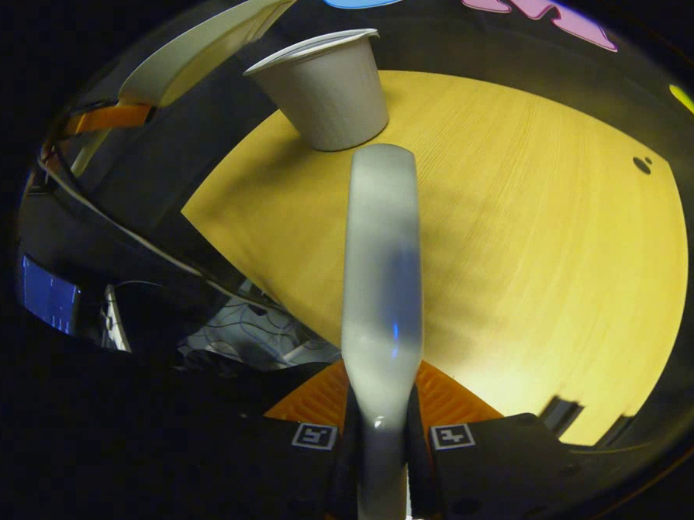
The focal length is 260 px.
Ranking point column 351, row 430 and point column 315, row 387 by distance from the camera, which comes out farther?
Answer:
Point column 315, row 387.
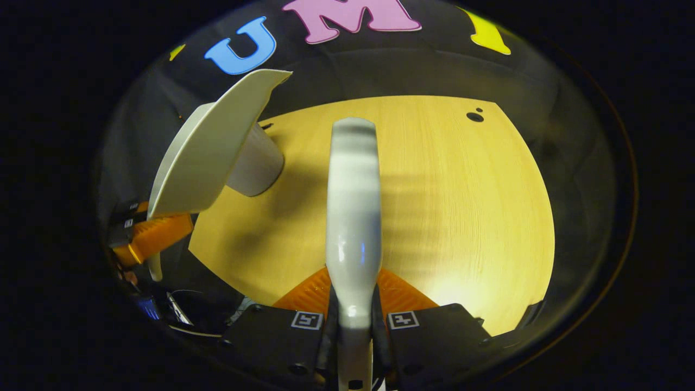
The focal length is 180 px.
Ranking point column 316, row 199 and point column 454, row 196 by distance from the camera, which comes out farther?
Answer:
Point column 316, row 199.
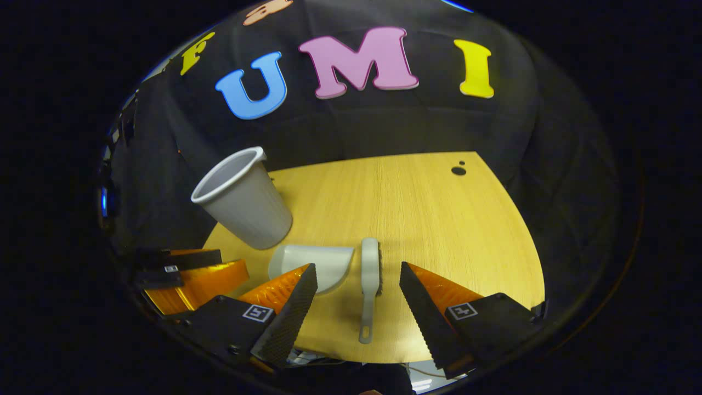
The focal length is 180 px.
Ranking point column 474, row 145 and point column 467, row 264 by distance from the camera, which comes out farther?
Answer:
Point column 474, row 145.
